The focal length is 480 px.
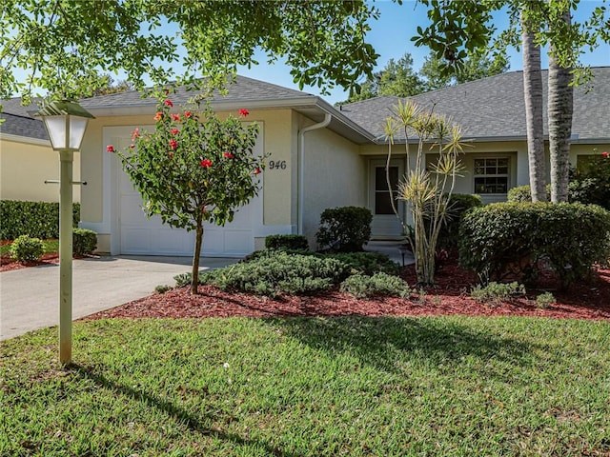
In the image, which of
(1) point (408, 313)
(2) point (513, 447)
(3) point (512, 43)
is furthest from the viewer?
(3) point (512, 43)

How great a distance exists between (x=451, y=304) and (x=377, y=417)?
3353mm

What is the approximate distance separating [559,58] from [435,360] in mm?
3831

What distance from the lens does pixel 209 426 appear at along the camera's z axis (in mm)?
2896

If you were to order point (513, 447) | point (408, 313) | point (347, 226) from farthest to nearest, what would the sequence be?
point (347, 226)
point (408, 313)
point (513, 447)

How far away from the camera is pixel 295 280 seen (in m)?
6.43

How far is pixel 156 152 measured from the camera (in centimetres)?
561

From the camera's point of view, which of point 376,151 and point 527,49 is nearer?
point 527,49

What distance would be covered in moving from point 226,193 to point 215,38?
1839 mm

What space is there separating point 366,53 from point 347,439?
285 cm

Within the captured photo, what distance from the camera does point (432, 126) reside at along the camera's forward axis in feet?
23.1

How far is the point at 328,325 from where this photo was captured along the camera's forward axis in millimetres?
4941

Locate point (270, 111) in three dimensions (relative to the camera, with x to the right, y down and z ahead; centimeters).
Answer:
(-71, -239, 973)

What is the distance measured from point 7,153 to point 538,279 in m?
14.7

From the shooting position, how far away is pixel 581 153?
502 inches

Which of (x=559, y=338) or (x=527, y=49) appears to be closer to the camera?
(x=559, y=338)

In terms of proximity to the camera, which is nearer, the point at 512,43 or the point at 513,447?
the point at 513,447

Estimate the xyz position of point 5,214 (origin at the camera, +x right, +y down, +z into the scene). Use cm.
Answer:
(-811, -37, 1285)

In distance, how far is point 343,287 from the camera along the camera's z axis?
6.56 metres

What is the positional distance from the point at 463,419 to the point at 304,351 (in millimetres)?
1504

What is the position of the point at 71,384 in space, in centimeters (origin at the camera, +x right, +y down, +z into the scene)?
(-164, 109, 332)

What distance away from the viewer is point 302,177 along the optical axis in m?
10.2

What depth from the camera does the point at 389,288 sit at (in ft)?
20.9
